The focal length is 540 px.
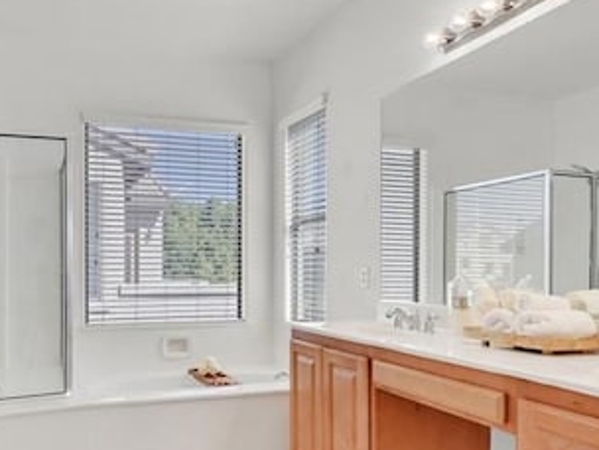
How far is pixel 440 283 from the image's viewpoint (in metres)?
2.55

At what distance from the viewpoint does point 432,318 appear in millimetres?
2527

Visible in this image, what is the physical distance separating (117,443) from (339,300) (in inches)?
56.7

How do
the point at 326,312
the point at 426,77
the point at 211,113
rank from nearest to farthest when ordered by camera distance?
the point at 426,77 → the point at 326,312 → the point at 211,113

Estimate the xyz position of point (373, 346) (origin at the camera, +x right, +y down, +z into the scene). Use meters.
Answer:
(0.26, 0.46, 2.09)

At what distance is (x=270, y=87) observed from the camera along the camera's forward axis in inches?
164

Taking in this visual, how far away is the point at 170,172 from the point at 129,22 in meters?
1.00

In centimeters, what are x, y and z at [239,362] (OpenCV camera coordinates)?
(-45, 101, 389)

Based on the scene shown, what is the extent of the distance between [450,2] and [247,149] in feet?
6.08

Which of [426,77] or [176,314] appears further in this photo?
[176,314]

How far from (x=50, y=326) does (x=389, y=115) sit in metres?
2.10

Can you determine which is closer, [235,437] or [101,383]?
[235,437]

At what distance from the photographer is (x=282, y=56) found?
13.1ft

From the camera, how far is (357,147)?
121 inches

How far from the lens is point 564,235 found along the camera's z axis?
2.05 meters

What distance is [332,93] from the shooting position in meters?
3.36

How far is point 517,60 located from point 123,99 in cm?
246

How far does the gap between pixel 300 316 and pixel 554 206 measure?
6.45 feet

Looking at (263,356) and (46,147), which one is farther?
(263,356)

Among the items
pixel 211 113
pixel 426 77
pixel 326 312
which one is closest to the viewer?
pixel 426 77

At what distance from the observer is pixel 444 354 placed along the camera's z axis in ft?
5.88

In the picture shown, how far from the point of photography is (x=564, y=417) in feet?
4.57

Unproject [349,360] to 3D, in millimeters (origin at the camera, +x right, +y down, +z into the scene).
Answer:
(184, 545, 2210)
